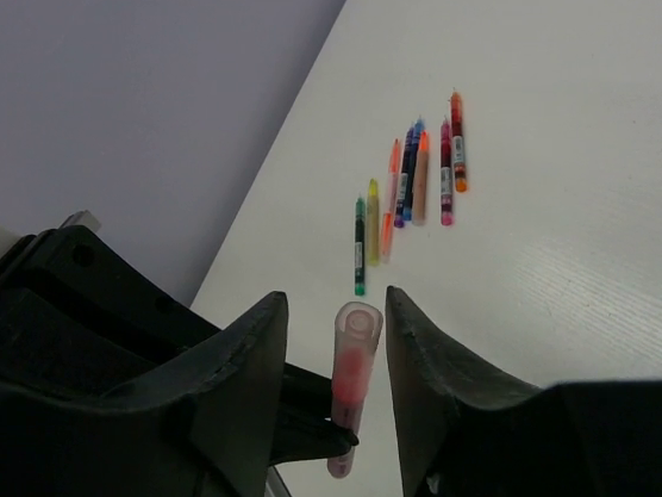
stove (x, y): stove not visible
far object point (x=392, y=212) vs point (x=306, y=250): point (x=306, y=250)
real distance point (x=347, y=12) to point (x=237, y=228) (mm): 379
